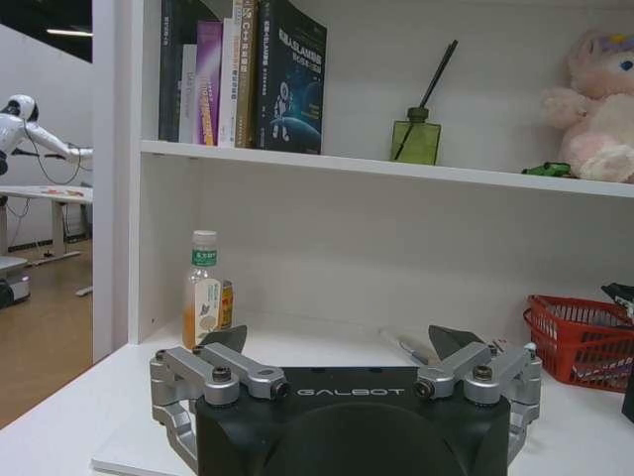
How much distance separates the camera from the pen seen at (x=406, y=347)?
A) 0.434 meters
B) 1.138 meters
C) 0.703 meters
C

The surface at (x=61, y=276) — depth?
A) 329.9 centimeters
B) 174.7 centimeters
A

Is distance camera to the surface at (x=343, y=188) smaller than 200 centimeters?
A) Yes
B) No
A

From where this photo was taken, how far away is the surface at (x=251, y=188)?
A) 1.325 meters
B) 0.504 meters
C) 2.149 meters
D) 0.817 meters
D

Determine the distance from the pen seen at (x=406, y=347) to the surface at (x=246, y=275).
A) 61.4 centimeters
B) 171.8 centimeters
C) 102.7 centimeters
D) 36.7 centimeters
D

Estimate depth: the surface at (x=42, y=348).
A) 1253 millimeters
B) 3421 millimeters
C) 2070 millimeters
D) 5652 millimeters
C

